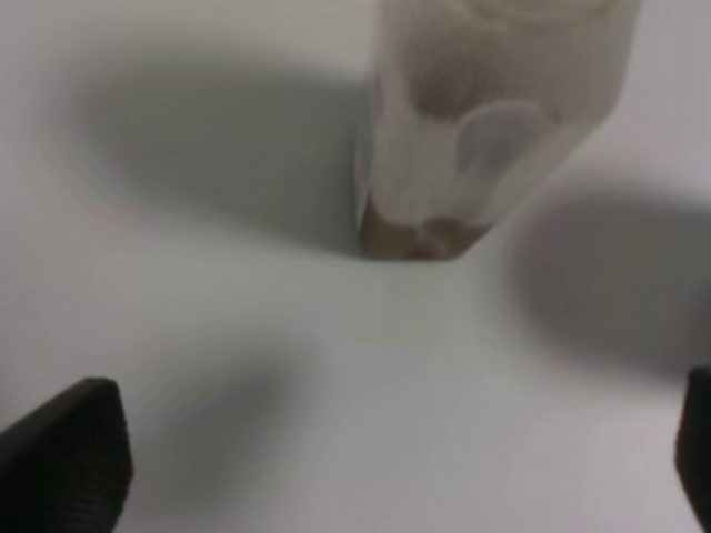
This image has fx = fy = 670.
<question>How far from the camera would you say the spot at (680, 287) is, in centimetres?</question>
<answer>20.8 centimetres</answer>
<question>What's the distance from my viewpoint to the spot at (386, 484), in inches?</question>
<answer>7.3 inches</answer>
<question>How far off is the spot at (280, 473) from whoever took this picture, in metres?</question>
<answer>0.185 metres</answer>
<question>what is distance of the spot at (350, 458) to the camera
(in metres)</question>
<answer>0.187 metres</answer>
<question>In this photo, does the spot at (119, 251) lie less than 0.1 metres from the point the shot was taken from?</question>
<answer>no</answer>
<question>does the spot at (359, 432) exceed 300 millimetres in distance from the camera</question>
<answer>no</answer>
